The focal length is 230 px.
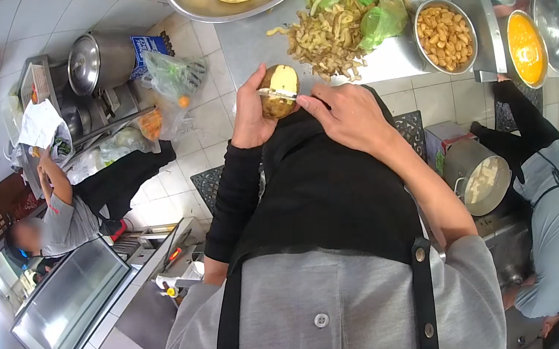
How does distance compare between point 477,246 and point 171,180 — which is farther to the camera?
point 171,180

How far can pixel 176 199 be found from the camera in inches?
77.42

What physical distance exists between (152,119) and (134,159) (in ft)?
1.49

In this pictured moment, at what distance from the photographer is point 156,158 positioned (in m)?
1.51

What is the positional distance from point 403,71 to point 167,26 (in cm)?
158.3

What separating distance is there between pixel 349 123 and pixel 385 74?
279mm

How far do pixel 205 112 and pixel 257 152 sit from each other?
134.3 cm

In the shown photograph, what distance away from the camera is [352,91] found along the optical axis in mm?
291

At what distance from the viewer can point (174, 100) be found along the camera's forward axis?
4.332 ft

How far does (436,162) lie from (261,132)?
126.3 cm

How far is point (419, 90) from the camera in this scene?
116.0cm

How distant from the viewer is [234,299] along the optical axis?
20.5 cm

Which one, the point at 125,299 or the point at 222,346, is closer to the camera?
the point at 222,346

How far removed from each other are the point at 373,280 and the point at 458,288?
119mm

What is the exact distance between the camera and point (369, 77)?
1.511 ft

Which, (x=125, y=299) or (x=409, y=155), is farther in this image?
(x=125, y=299)

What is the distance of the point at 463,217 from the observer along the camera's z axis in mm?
291

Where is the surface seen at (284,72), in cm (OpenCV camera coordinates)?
(0.8, -17.0, 35.2)

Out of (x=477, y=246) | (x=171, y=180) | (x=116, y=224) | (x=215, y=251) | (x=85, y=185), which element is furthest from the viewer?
(x=171, y=180)

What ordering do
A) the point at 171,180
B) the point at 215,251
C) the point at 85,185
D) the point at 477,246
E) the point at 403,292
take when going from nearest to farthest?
the point at 403,292, the point at 477,246, the point at 215,251, the point at 85,185, the point at 171,180

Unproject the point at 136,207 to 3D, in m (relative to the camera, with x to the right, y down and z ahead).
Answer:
(-1.602, 0.371, 2.165)

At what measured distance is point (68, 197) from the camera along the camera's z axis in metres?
0.64

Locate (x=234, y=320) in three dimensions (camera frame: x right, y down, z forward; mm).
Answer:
(-43, 142, 183)
